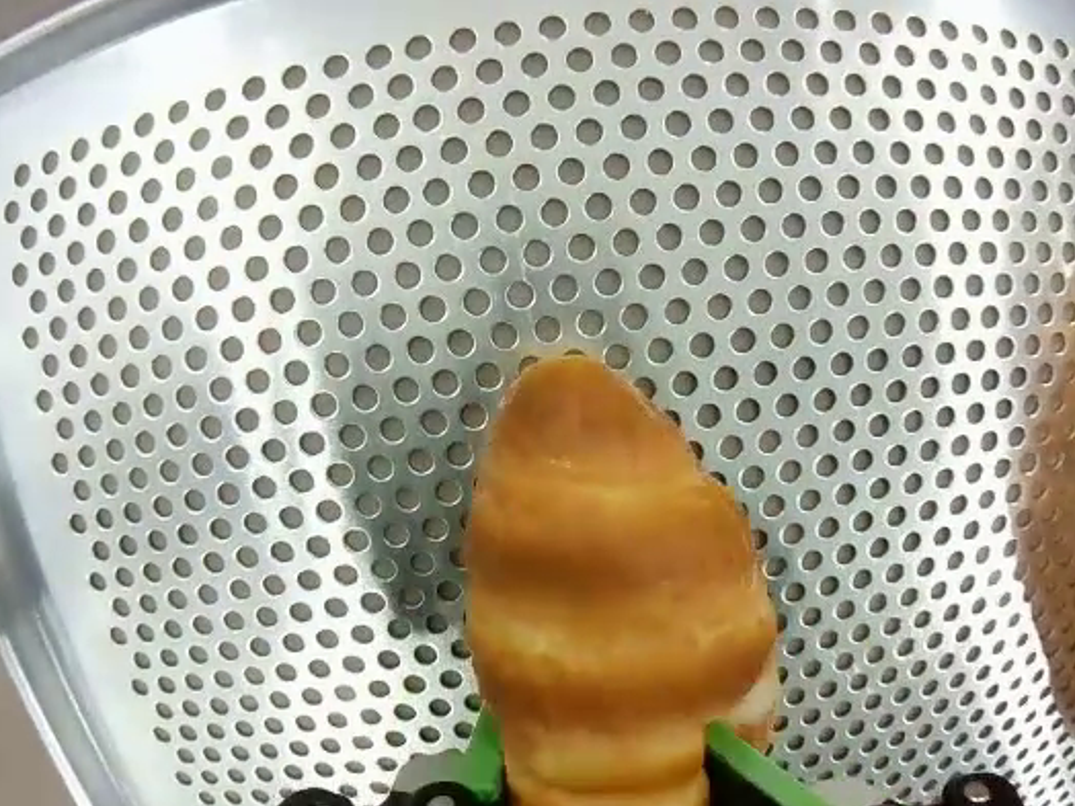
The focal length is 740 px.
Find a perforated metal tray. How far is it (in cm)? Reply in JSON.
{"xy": [267, 238], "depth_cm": 12.2}
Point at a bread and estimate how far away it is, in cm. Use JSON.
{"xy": [618, 608], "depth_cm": 10.4}
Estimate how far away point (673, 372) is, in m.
0.139
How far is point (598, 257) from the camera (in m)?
0.130
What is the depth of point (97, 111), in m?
0.107
